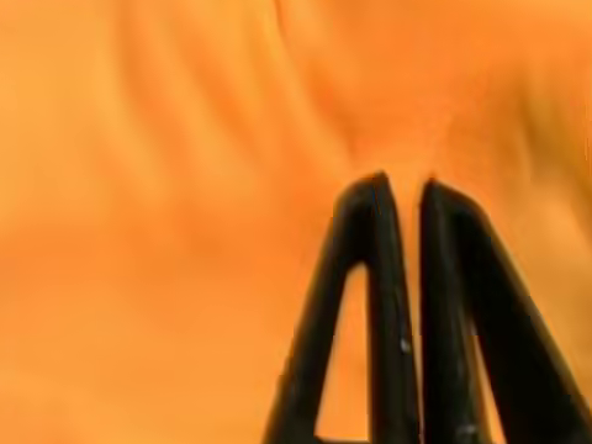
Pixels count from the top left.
Does the point at <539, 51> fall at a range of less than 400 millimetres from the camera? (Y/N) -> Y
Does the point at <90, 142> fall at a range of less than 100 millimetres from the camera? (Y/N) -> N
Does the point at <518, 165> fall at a range of less than 100 millimetres from the camera? (Y/N) -> N
Does the point at <160, 3> fall at a range of less than 100 millimetres from the camera? (Y/N) -> N
Does the point at <195, 148> fall at a range of less than 500 millimetres from the camera? (Y/N) -> Y
Does the point at <196, 230> fall at a range of less than 400 millimetres from the camera? (Y/N) -> Y
Given 170 millimetres, is the point at <52, 147> nearer the camera than that? (Y/N) -> N
